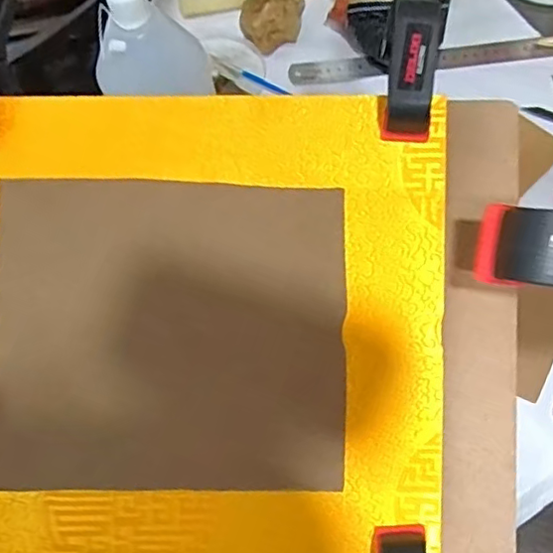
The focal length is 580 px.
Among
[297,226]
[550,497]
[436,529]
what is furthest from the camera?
[550,497]

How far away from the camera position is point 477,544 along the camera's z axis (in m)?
0.22

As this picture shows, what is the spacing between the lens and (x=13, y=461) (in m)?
0.25

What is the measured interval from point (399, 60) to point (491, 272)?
94 mm

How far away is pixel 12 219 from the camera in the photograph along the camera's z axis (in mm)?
275

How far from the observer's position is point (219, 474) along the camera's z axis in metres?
0.24

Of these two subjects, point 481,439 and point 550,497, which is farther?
point 550,497

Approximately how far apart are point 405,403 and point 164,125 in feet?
0.54

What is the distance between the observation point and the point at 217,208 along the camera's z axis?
0.26 metres

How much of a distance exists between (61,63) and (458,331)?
467 millimetres

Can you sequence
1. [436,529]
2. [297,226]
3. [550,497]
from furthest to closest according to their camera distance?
[550,497]
[297,226]
[436,529]

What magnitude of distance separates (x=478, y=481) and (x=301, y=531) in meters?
0.08

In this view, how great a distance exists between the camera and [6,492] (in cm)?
25.1

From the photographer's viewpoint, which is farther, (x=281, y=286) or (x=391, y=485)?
(x=281, y=286)

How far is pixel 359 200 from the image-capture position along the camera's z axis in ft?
0.83

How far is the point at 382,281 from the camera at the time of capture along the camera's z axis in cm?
24.7

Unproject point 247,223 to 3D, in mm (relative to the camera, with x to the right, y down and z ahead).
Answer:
(-11, -21, 260)

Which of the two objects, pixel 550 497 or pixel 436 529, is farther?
pixel 550 497

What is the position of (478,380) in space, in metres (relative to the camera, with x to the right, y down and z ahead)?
(0.087, 0.045, 0.238)

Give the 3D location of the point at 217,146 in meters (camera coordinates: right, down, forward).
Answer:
(-0.025, -0.055, 0.271)

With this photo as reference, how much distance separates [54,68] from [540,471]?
0.52 metres

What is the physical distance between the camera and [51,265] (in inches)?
10.55

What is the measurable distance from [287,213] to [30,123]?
125 millimetres
